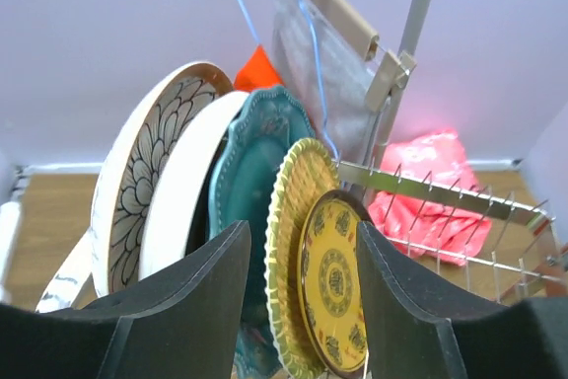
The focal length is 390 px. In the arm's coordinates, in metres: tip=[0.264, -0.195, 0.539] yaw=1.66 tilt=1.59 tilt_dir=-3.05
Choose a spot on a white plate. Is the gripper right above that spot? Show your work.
White plate: at (172, 210)
Where the gripper would land: (281, 323)
Gap right in the picture: about -0.060 m
Gap up in the picture: about 0.028 m
Picture right, in the arm's axes = (cos(yaw), sin(yaw)) = (cos(1.66), sin(1.66)) = (-0.089, 0.996)
Picture up, in the arm's axes = (-sin(yaw), cos(yaw)) = (-0.996, -0.089)
Move = gap right * picture right + gap up * picture up = -0.060 * (-0.089, 0.996) + 0.028 * (-0.996, -0.089) = (-0.023, -0.062) m
New position = tip + move = (0.264, -0.195) + (-0.023, -0.062) = (0.241, -0.257) m
Distance to move = sqrt((-0.023)^2 + (-0.062)^2) = 0.066 m
Lined up (within 0.02 m)? 0.066 >= 0.02, so no
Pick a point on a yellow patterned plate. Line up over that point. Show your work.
Yellow patterned plate: at (327, 274)
Where the gripper would land: (281, 323)
Gap right in the picture: about 0.040 m
Gap up in the picture: about 0.068 m
Picture right, in the arm's axes = (cos(yaw), sin(yaw)) = (cos(1.66), sin(1.66)) = (-0.089, 0.996)
Picture up, in the arm's axes = (-sin(yaw), cos(yaw)) = (-0.996, -0.089)
Move = gap right * picture right + gap up * picture up = 0.040 * (-0.089, 0.996) + 0.068 * (-0.996, -0.089) = (-0.071, 0.034) m
New position = tip + move = (0.264, -0.195) + (-0.071, 0.034) = (0.193, -0.161) m
Distance to move = sqrt((-0.071)^2 + 0.034^2) = 0.079 m
Already lined up (within 0.02 m)? 0.079 >= 0.02, so no
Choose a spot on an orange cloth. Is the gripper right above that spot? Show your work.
Orange cloth: at (259, 74)
Where the gripper would land: (281, 323)
Gap right in the picture: about -0.043 m
Gap up in the picture: about 0.361 m
Picture right, in the arm's axes = (cos(yaw), sin(yaw)) = (cos(1.66), sin(1.66)) = (-0.089, 0.996)
Picture up, in the arm's axes = (-sin(yaw), cos(yaw)) = (-0.996, -0.089)
Move = gap right * picture right + gap up * picture up = -0.043 * (-0.089, 0.996) + 0.361 * (-0.996, -0.089) = (-0.356, -0.075) m
New position = tip + move = (0.264, -0.195) + (-0.356, -0.075) = (-0.092, -0.270) m
Distance to move = sqrt((-0.356)^2 + (-0.075)^2) = 0.364 m
Lined up (within 0.02 m)? 0.364 >= 0.02, so no
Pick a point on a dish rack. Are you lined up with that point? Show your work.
Dish rack: at (537, 269)
Where the gripper would land: (281, 323)
Gap right in the picture: about 0.261 m
Gap up in the picture: about 0.103 m
Picture right, in the arm's axes = (cos(yaw), sin(yaw)) = (cos(1.66), sin(1.66)) = (-0.089, 0.996)
Picture up, in the arm's axes = (-sin(yaw), cos(yaw)) = (-0.996, -0.089)
Move = gap right * picture right + gap up * picture up = 0.261 * (-0.089, 0.996) + 0.103 * (-0.996, -0.089) = (-0.126, 0.251) m
New position = tip + move = (0.264, -0.195) + (-0.126, 0.251) = (0.138, 0.056) m
Distance to move = sqrt((-0.126)^2 + 0.251^2) = 0.281 m
Lined up (within 0.02 m)? 0.281 >= 0.02, so no
